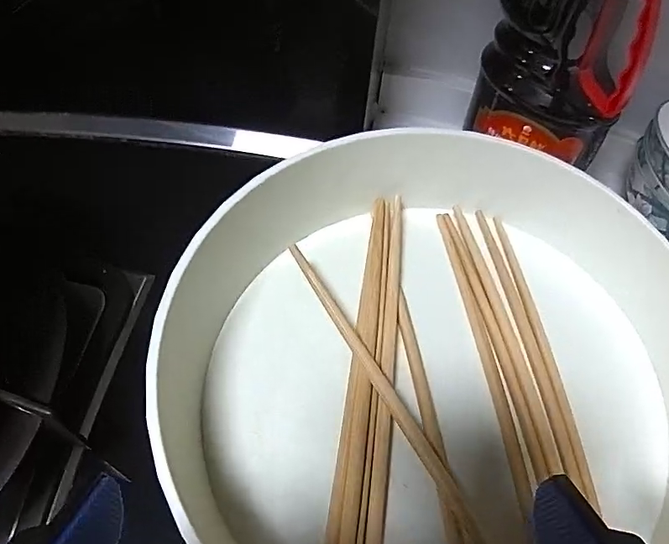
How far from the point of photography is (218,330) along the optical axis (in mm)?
263

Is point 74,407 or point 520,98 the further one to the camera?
point 520,98

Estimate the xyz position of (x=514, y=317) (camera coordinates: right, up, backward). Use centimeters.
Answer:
(10.2, -2.4, -28.1)

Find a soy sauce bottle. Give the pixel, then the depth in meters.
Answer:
(571,23), 0.244 meters

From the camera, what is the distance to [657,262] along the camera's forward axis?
0.259 m

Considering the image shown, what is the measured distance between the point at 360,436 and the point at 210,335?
91 millimetres

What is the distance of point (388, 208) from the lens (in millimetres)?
308

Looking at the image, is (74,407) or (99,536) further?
(74,407)

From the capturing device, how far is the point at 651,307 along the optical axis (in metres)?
0.269

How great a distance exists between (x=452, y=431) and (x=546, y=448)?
5.0 centimetres

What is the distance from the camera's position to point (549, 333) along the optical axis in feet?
0.914

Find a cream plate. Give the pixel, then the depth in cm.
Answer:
[194,293], 23.1 cm

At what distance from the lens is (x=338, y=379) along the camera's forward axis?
25.3cm

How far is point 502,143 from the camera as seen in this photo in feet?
0.943

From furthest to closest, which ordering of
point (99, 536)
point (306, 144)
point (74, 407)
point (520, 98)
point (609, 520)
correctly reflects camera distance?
point (306, 144) → point (520, 98) → point (74, 407) → point (609, 520) → point (99, 536)

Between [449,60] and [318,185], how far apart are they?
19.5cm

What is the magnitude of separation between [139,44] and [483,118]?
25.0cm

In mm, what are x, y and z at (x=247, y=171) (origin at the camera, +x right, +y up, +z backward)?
(-63, 74, -370)

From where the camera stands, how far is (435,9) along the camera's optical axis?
360 mm
